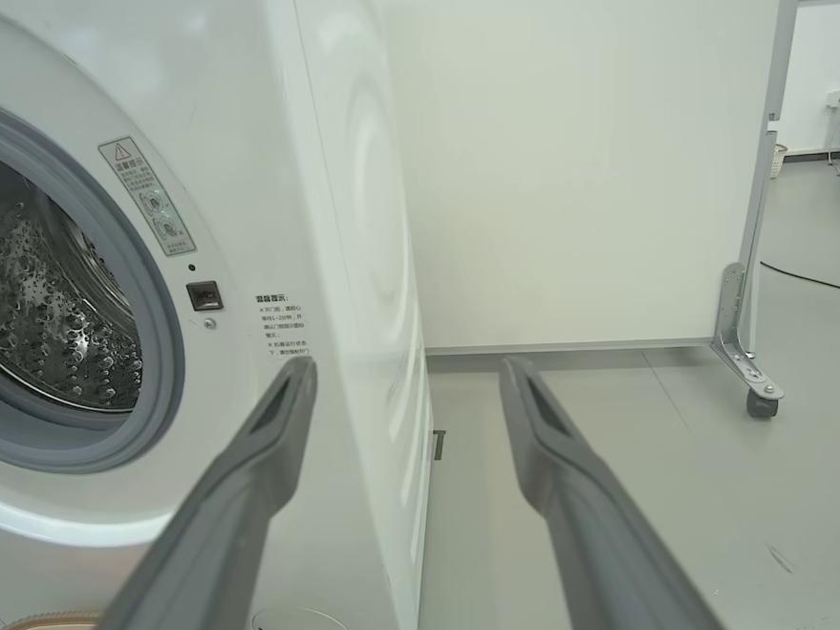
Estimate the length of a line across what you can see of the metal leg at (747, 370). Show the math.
Physical span ≈ 26.9 cm
Edge pixels: (722, 285), (762, 418)
Apparent span = sqrt((762 - 722)^2 + (418 - 285)^2) = 139 px
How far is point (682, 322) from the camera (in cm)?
95.8
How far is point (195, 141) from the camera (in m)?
0.277
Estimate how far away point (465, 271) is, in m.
0.977
